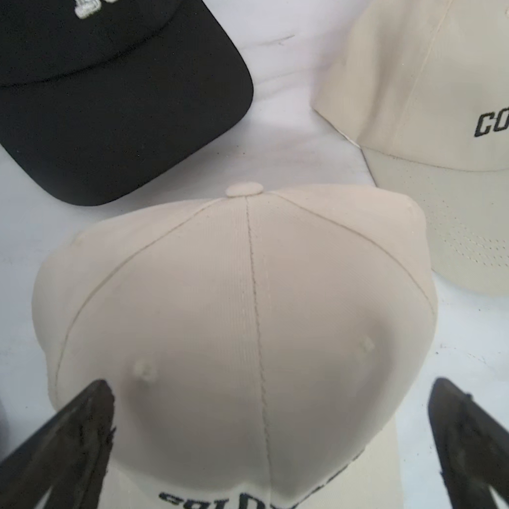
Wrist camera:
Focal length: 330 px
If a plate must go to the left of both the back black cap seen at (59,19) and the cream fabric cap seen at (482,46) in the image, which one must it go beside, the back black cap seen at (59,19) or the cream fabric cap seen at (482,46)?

the back black cap

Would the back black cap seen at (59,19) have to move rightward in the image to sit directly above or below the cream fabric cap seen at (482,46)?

yes

